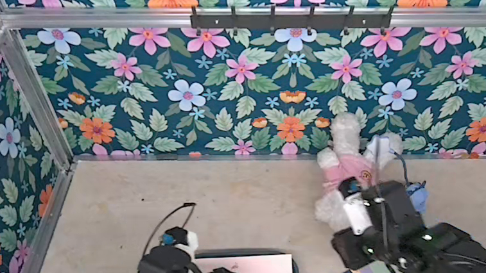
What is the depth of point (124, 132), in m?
1.200
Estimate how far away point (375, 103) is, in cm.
113.7
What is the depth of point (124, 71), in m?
1.060
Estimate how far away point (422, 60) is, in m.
1.054
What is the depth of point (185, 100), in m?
1.130
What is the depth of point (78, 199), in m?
1.159
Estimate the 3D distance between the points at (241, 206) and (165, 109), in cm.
30.5
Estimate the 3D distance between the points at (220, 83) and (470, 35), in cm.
55.6
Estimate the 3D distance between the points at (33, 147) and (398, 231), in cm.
89.8
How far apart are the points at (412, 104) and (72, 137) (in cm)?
86.5
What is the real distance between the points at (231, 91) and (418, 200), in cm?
49.8
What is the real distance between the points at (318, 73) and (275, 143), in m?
0.229
